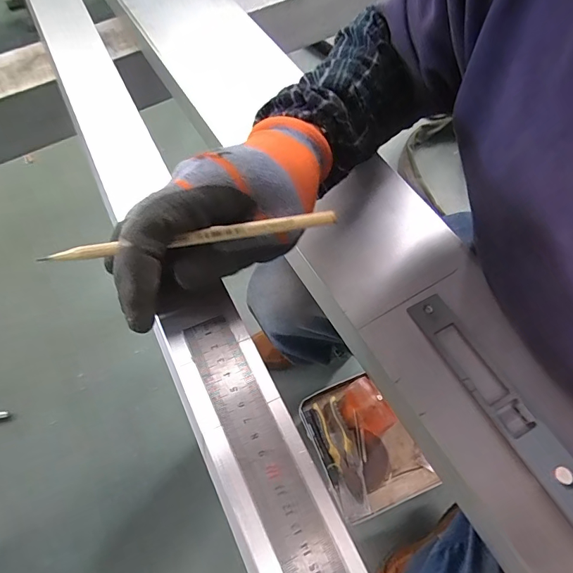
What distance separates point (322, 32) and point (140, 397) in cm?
85.4

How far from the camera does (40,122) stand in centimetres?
62.6

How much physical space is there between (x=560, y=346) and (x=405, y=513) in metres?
0.660

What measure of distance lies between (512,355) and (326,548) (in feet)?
0.810

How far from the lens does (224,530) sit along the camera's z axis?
2.554 ft

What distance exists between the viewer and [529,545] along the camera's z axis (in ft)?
1.016

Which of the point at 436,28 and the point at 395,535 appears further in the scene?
the point at 395,535

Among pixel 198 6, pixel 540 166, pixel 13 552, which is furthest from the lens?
pixel 13 552

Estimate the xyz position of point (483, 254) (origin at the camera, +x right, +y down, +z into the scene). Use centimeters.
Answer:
(17.2, -2.8, 35.2)

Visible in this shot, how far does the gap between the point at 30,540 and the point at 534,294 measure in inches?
38.06

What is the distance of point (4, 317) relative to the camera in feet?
3.407

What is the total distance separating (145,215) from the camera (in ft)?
0.677

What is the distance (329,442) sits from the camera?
0.782m

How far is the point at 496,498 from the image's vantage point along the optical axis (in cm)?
33.1

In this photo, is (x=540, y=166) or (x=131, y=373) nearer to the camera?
(x=540, y=166)

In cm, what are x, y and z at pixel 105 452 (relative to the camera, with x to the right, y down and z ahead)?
(-38.1, 35.0, 85.1)

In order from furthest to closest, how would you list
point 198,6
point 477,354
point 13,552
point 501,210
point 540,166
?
point 13,552
point 198,6
point 477,354
point 501,210
point 540,166

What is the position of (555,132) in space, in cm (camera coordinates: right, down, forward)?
(15.1, -8.6, 22.6)

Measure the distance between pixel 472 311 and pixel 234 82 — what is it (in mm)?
720

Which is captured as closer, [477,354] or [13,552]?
[477,354]

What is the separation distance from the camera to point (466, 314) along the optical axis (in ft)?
1.227

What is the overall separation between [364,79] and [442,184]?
935mm

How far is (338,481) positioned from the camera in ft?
2.505
